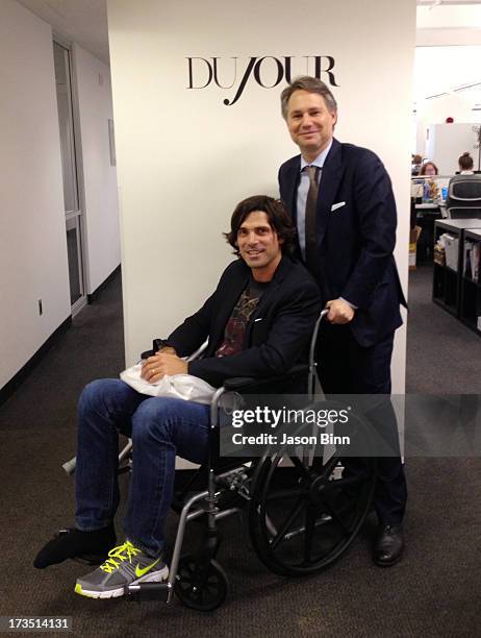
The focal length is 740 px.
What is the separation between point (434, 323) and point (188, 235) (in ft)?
12.0

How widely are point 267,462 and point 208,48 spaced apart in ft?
5.24

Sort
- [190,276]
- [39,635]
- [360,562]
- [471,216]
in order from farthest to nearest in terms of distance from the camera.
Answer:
[471,216] → [190,276] → [360,562] → [39,635]

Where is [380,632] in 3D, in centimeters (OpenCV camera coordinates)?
(41, 92, 218)

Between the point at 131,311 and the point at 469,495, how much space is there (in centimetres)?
159

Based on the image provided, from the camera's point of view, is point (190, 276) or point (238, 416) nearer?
point (238, 416)

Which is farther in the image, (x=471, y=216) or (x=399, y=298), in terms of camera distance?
(x=471, y=216)

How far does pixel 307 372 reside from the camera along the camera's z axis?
239cm

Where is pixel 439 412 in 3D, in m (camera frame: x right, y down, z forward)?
(1.09, 0.51, 4.05)

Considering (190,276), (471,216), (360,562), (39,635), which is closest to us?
(39,635)

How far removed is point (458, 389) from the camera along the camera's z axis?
4.40 m

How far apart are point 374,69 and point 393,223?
29.9 inches

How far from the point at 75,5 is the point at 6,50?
2.31 ft

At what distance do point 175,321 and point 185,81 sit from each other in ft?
3.14

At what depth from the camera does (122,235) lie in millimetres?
2992

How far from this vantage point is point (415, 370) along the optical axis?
4.76 metres

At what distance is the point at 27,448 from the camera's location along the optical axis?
3652 mm

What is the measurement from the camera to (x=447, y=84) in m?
14.3

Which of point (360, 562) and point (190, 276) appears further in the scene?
point (190, 276)

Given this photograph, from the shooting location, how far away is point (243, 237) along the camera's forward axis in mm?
2455

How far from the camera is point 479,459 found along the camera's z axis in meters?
3.41

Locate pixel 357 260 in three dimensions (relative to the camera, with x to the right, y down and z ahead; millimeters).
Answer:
(400, -201, 2531)

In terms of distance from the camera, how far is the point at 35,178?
206 inches
